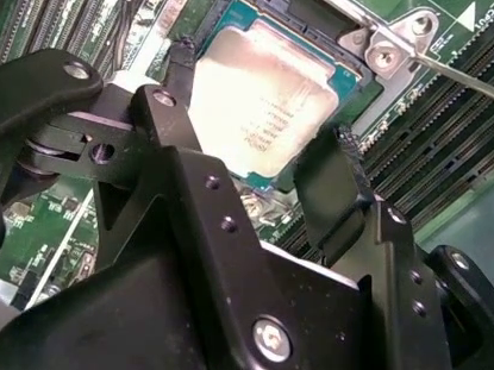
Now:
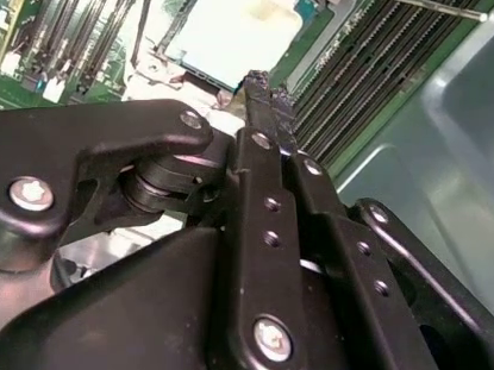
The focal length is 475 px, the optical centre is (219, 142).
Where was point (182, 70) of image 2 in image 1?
hidden
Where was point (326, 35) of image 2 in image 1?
[371, 114]
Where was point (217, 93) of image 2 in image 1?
hidden
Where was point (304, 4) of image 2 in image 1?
[342, 76]
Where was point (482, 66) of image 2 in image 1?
out of view
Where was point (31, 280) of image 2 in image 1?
on the gripper
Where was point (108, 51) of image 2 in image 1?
hidden
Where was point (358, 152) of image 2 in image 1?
hidden
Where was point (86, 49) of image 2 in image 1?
hidden
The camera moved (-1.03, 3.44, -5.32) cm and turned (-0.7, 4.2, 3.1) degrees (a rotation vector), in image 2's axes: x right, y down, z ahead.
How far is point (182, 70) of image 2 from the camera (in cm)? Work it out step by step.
Match in image 1: hidden, so can't triangulate
Depth ≈ 21.5 cm
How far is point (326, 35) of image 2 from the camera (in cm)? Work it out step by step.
Match in image 1: (371, 114)
Lens distortion: small
Without the rotation = (371, 114) rotated by (0.7, -4.2, -3.1) degrees = (332, 102)
Parallax in y = 102 - 35 = 67 px
Pixels from centre = 102 - 142 = -40 px
Depth = (focal length · move down - pixels from centre · move ahead) / parallax = (475 · 3.44 - (-40) · (-5.32)) / 67 = (1634 - 212.8) / 67 = 1421.2 / 67 = 21.2 cm
